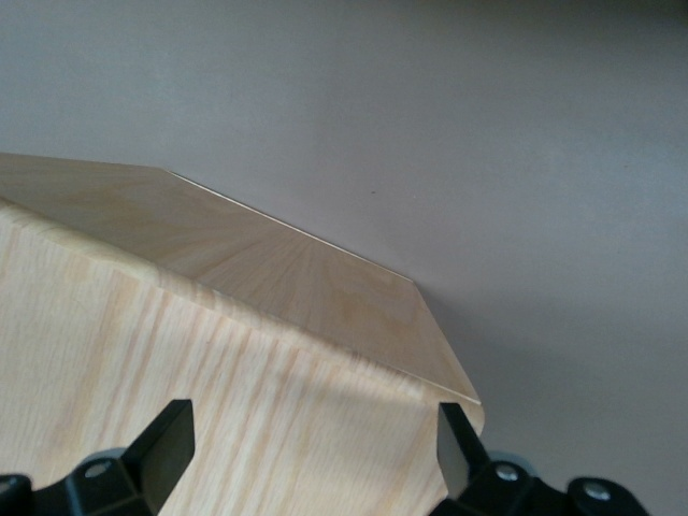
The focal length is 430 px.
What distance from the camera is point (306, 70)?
41.1cm

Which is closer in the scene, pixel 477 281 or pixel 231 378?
pixel 231 378

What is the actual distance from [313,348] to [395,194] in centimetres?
26.8

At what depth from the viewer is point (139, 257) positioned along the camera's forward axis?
7.36 inches

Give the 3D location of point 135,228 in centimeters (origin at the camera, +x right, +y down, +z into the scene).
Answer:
(-11.1, -1.4, 22.1)

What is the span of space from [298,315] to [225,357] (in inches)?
1.49

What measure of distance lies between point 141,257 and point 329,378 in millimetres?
98

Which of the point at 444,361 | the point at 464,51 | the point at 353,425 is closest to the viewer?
the point at 353,425

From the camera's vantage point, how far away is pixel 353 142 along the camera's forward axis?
16.54 inches

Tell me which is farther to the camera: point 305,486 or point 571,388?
point 571,388

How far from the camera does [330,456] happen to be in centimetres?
20.1

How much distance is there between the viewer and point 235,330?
189 mm

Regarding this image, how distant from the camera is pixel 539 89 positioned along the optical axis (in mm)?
409

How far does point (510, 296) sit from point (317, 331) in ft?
0.987

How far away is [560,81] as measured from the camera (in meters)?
0.408

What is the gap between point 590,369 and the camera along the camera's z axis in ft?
1.455

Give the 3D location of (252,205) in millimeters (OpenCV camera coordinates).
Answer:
(-100, -50, 432)

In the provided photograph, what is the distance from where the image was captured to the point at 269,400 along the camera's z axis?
19.8 centimetres

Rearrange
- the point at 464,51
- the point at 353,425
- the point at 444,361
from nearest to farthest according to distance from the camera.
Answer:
the point at 353,425 < the point at 444,361 < the point at 464,51

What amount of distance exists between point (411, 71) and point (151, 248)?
31.0 centimetres

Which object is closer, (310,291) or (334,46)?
(310,291)

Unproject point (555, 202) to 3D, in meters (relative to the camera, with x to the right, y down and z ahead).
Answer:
(0.202, -0.052, 0.423)

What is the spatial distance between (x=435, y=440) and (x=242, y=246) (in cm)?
16.1
